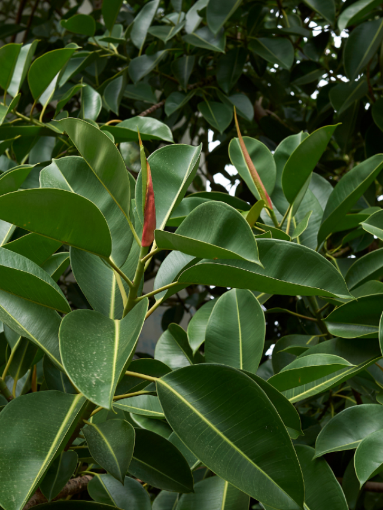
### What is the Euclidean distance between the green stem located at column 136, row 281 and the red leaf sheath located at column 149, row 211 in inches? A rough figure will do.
3

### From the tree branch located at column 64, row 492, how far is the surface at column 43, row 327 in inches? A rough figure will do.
10

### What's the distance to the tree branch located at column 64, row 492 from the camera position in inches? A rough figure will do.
32

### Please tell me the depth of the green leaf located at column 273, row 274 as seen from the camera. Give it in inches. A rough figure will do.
26

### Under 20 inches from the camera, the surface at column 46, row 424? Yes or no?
no

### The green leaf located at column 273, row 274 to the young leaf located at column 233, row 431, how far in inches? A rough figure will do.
6

